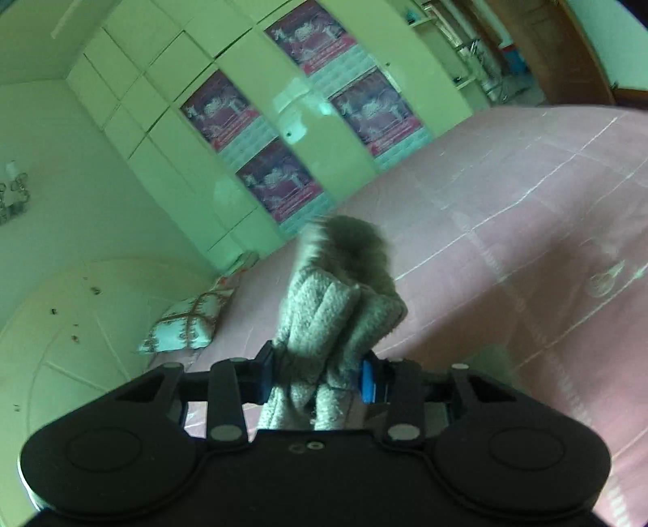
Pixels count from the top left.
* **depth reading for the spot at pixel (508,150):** 59.2 centimetres
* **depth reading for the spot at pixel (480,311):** 34.7 centimetres
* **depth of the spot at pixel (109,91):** 152.9 centimetres
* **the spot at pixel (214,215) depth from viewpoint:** 198.7 centimetres
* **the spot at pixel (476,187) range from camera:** 57.9 centimetres
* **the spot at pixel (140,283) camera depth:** 146.2 centimetres
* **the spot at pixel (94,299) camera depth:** 115.7 centimetres
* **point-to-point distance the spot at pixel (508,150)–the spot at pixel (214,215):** 183.5 centimetres
